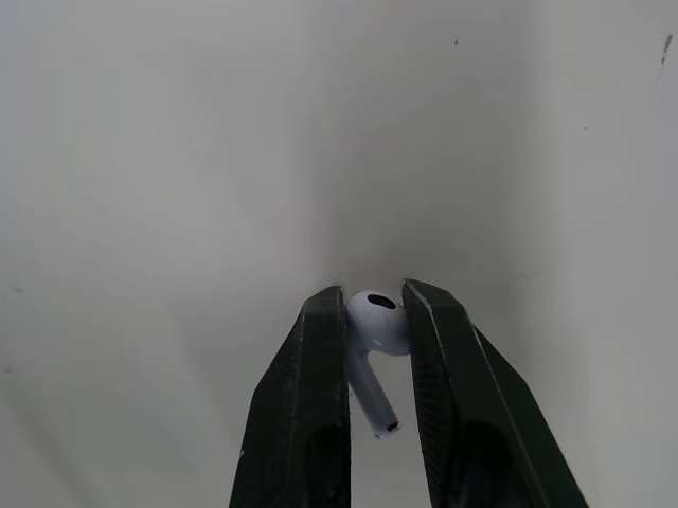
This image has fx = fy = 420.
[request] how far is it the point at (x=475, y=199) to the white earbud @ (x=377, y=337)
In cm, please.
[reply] 4.0
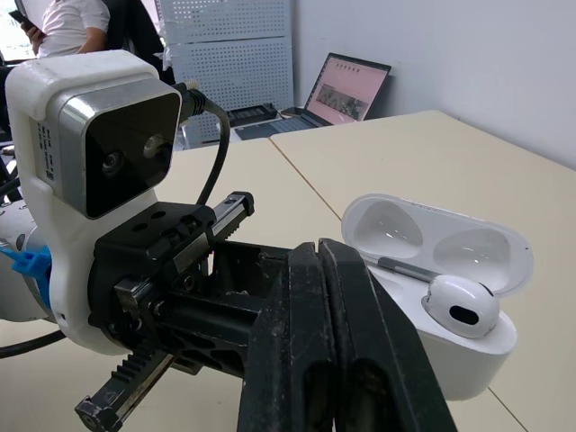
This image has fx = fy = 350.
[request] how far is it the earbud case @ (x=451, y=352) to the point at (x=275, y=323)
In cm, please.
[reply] 5.3
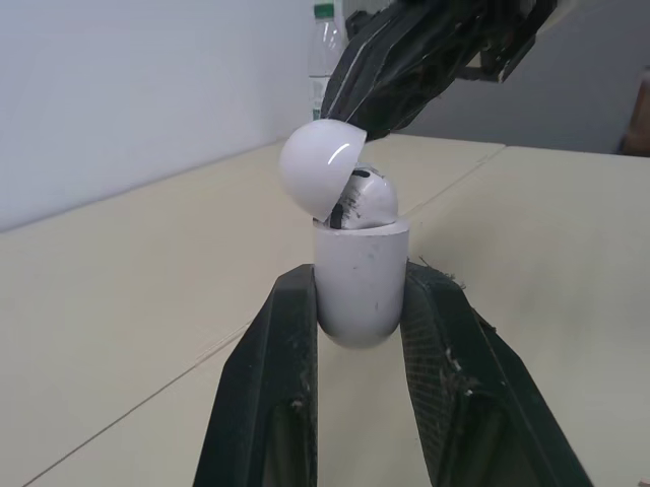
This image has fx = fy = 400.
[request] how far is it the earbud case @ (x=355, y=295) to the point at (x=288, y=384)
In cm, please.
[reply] 2.6
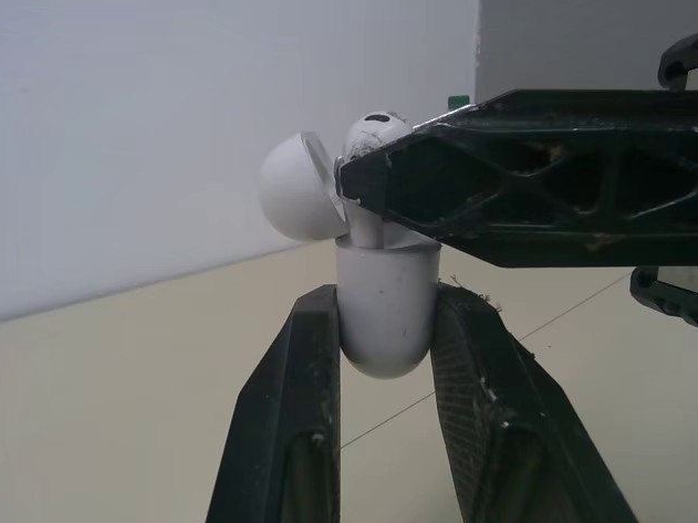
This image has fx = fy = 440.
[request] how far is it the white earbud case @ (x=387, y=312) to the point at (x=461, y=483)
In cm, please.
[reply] 3.1
